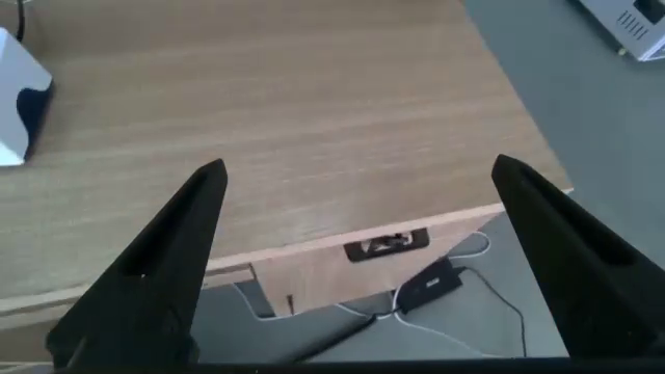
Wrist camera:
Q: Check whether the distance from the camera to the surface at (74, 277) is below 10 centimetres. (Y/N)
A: N
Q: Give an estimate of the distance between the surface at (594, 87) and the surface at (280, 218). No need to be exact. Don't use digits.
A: one hundred eighty-two centimetres
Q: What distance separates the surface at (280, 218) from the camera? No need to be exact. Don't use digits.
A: thirty-two centimetres
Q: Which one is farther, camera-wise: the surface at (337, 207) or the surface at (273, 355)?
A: the surface at (273, 355)
